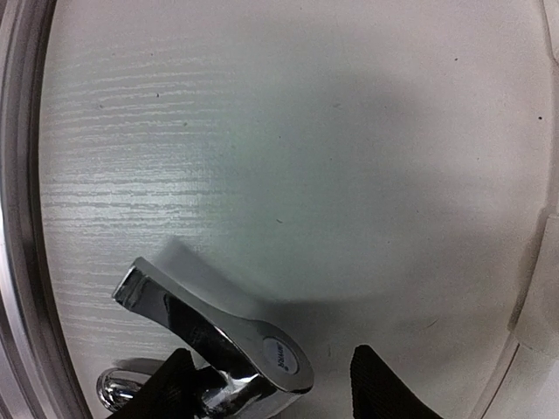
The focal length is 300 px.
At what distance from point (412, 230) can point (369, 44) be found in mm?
69

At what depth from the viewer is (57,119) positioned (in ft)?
0.291

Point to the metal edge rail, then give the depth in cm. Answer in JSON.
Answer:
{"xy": [18, 218], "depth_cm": 9.1}

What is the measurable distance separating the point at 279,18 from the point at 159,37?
0.042 meters

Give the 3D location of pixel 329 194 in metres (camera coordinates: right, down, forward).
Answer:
(0.019, -0.005, 0.098)

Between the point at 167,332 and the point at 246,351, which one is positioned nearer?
the point at 246,351

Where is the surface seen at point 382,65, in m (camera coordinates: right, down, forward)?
(0.039, -0.052, 0.094)

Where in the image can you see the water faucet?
[217, 340]

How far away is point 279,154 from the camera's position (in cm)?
9.5

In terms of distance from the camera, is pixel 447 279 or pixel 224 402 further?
pixel 447 279

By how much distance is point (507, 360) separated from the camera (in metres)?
0.111

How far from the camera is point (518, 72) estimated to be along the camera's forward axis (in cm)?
9.8

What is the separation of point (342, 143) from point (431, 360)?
10.2cm

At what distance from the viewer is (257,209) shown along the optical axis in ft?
0.319

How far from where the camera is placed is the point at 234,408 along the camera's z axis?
0.246 ft

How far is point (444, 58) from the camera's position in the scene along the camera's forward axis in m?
0.095

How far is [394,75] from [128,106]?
0.306ft

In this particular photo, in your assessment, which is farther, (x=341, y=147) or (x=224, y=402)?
(x=341, y=147)

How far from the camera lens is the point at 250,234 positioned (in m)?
0.098
